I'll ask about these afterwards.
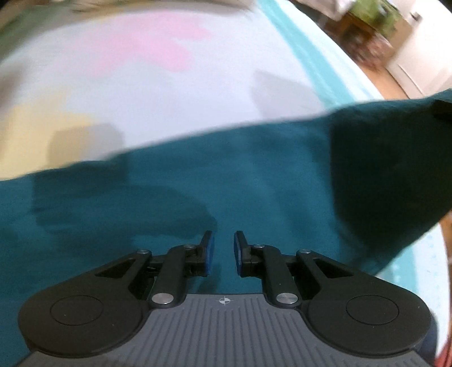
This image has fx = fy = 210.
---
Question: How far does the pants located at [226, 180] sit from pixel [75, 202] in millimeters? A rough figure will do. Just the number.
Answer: 162

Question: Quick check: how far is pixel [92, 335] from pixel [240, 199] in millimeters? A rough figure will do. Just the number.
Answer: 190

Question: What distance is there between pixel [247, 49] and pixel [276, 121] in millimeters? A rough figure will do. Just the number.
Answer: 190

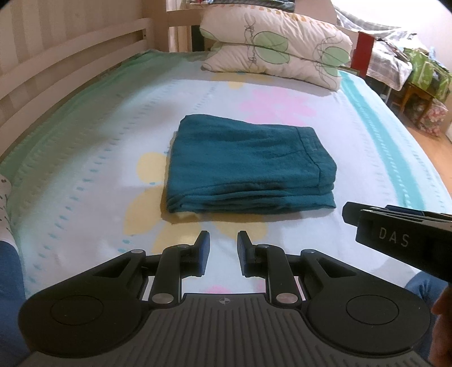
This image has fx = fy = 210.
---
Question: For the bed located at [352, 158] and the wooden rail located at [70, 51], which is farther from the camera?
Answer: wooden rail

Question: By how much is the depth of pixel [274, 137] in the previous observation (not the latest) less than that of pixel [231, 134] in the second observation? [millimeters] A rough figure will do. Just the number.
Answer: 126

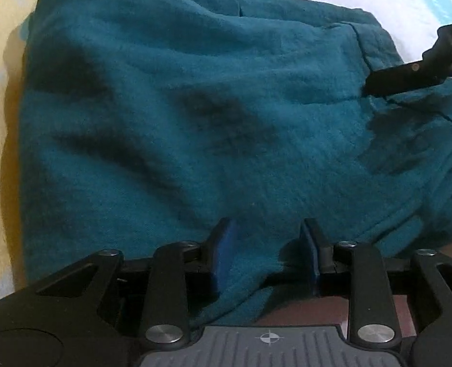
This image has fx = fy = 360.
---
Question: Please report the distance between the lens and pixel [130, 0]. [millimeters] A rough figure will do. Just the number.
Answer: 175

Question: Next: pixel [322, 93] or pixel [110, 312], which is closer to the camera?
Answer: pixel [110, 312]

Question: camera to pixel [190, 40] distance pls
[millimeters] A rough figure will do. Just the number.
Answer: 185

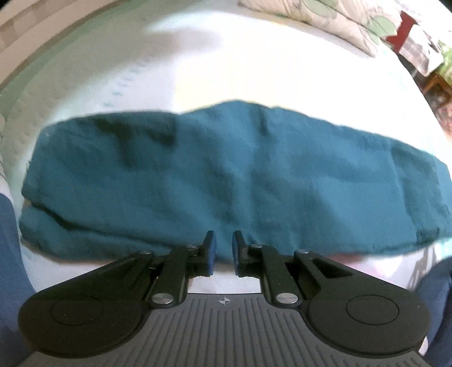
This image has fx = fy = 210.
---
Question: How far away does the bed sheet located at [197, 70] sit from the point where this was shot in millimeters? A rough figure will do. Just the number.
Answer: 336

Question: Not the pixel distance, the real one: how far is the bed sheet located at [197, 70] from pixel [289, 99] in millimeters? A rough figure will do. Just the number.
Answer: 171

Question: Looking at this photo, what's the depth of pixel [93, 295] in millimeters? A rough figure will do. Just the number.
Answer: 54

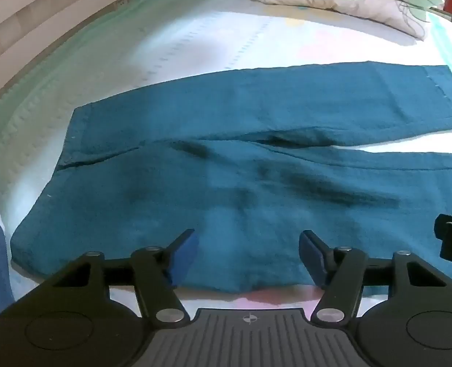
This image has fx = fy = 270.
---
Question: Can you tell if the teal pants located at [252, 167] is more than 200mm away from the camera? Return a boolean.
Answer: true

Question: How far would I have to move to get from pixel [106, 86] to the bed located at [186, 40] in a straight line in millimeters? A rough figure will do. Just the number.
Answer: 219

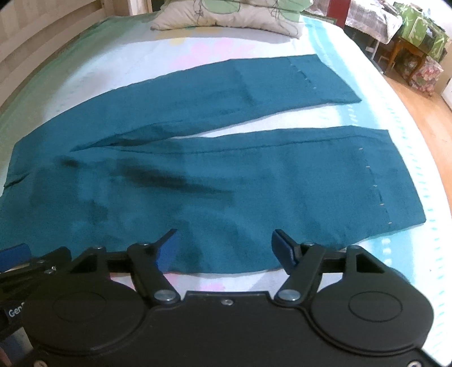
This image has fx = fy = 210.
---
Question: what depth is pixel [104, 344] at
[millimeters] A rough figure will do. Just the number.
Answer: 34

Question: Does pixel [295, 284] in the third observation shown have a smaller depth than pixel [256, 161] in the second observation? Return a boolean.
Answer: true

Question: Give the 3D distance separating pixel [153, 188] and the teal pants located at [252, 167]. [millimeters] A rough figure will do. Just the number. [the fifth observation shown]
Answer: 126

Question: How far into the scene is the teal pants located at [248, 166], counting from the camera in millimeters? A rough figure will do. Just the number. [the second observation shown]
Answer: 344

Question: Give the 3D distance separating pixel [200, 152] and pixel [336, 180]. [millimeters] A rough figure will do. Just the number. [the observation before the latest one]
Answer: 179

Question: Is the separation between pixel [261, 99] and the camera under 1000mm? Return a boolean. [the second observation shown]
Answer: true

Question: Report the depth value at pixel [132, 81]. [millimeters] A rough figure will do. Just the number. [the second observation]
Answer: 730

